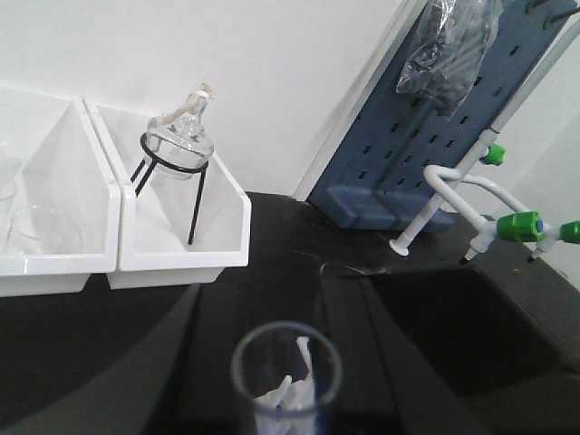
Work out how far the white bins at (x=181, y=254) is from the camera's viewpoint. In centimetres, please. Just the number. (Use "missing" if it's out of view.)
47.5
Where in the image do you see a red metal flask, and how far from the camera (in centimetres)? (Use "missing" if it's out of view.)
missing
